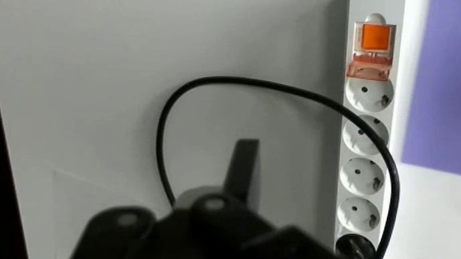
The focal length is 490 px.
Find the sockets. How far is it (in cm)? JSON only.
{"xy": [362, 177], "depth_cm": 46.1}
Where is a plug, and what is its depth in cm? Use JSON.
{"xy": [354, 249], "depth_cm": 49.5}
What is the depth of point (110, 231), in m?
0.102
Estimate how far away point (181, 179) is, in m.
0.564
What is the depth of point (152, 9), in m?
0.486
